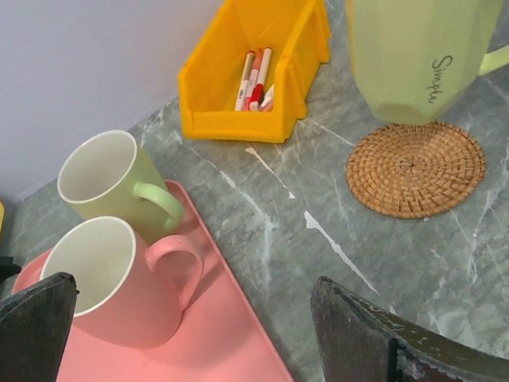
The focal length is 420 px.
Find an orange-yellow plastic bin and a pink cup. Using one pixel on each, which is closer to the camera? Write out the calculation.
Orange-yellow plastic bin: pixel (269, 18), depth ~ 48.3 cm
Pink cup: pixel (131, 304), depth ~ 28.9 cm
Compare the depths: 28.9 < 48.3
Closer: pink cup
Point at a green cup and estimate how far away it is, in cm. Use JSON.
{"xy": [97, 177], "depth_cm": 39.3}
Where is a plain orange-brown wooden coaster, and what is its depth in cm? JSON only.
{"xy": [416, 163], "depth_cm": 35.2}
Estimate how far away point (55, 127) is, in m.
0.527
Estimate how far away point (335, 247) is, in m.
0.345
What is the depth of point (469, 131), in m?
0.354
